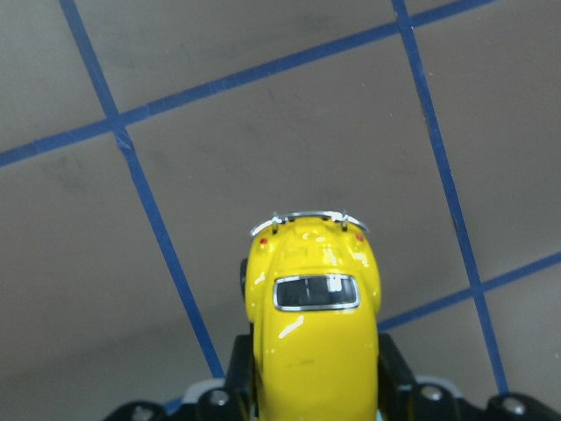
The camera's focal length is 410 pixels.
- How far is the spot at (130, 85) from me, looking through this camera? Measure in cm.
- About 30.8 cm.
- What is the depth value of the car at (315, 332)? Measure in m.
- It's 0.125 m away.
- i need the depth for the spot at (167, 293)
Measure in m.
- 0.332 m, roughly.
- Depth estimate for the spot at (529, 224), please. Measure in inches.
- Maybe 14.0 in.
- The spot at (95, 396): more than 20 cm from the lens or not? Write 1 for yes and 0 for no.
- 1
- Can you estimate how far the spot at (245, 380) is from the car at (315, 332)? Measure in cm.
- Estimated: 2.5 cm.
